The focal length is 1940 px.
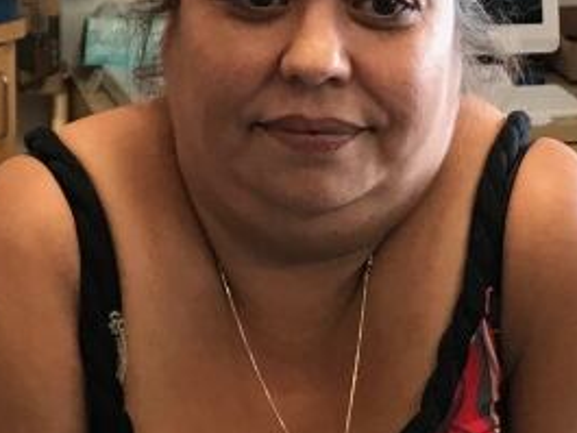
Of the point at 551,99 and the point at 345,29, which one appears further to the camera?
the point at 551,99

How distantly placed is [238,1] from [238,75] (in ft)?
0.17

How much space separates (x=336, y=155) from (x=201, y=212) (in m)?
0.15

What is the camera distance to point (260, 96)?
126 cm

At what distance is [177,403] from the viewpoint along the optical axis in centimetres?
135

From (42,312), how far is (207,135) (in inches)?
6.5

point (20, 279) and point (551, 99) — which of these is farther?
point (551, 99)

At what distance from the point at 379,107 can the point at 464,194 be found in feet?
0.50

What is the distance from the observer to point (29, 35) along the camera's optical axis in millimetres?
4150

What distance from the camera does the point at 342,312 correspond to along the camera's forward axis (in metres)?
1.40

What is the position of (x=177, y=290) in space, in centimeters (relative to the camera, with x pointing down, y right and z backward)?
(5, -8, -136)

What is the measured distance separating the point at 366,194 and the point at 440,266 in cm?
10

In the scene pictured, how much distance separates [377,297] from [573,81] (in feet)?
9.28

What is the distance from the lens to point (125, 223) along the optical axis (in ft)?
4.45

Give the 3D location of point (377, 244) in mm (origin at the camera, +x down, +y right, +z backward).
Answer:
(20, 63, -1397)

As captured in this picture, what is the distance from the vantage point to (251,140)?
1274 mm

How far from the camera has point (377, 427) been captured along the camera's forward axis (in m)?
1.36

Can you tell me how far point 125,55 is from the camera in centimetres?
404

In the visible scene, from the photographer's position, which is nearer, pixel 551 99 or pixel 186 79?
pixel 186 79

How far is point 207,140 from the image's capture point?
1299 millimetres

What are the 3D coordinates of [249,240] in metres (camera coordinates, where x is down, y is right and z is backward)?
(0.02, -0.03, -1.36)
